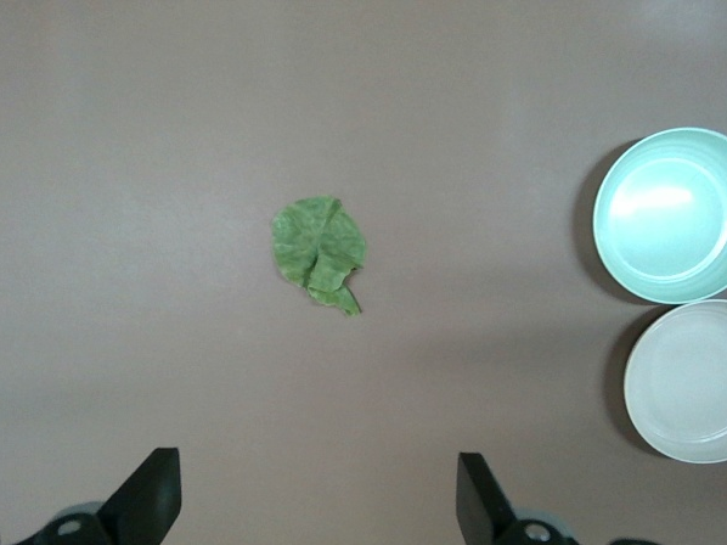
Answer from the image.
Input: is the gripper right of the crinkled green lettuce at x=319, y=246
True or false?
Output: true
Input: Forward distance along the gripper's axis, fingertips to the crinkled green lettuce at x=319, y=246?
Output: 40.3 centimeters
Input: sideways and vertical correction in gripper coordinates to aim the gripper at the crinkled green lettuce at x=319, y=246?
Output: 2.6 centimeters left, then 8.7 centimeters up
